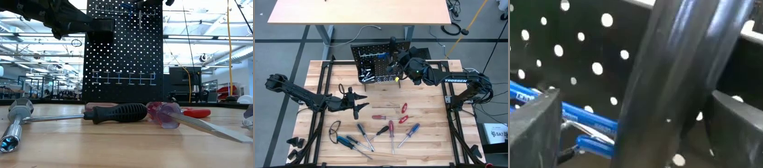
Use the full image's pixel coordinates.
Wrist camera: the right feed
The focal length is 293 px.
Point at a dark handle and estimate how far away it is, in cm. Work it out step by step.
Location: (693, 39)
Edge pixels: (649, 20), (730, 51)
Apparent size = √((730 − 649)² + (51 − 20)²) = 87 px
True size ≈ 2.7 cm
Distance = focal length × true size / apparent size = 293 × 2.7 / 87 = 9.1 cm
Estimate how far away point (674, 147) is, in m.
0.102
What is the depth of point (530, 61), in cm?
17.1
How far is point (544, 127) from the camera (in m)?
0.084
